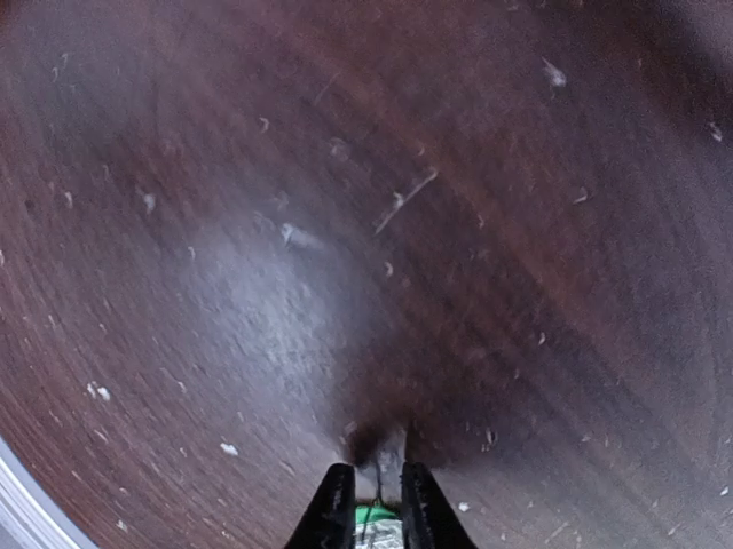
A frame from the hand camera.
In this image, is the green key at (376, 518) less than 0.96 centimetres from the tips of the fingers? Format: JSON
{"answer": false}
